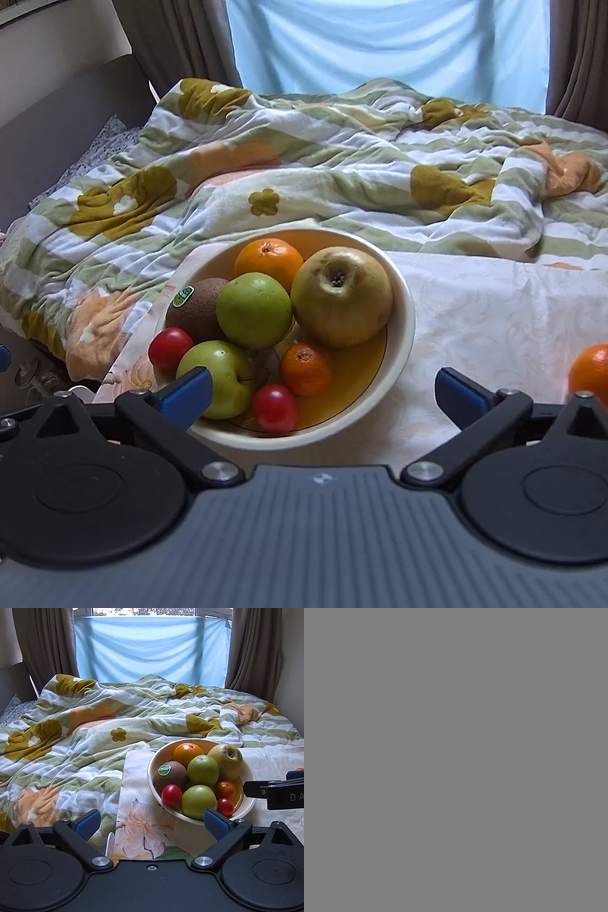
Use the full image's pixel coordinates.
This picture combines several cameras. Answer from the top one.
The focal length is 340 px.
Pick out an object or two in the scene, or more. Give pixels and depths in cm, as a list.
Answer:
- yellow apple (343, 297): 21.5 cm
- cream bowl (403, 300): 23.5 cm
- loose orange (603, 378): 15.6 cm
- mandarin (306, 369): 21.7 cm
- kiwi (198, 309): 24.8 cm

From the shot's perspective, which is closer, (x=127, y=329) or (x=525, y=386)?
(x=525, y=386)

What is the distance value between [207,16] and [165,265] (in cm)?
104.6

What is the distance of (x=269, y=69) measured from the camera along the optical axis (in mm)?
1263

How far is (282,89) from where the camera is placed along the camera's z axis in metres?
1.321

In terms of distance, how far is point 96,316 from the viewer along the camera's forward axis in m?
0.618

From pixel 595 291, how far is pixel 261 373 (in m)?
0.299

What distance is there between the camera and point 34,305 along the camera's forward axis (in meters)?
0.691

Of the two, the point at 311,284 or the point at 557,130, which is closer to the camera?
the point at 311,284

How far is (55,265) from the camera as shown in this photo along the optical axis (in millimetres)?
699

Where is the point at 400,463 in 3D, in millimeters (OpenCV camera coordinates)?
(59, 101, 196)

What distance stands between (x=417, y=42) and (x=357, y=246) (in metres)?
1.236

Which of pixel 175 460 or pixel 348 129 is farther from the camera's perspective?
pixel 348 129

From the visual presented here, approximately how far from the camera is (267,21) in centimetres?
108.0

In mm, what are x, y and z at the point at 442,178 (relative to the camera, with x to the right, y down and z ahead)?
(264, -238, 596)

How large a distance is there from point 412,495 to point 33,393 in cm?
125.1

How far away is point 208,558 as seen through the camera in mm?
38

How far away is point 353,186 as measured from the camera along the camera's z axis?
0.653 metres
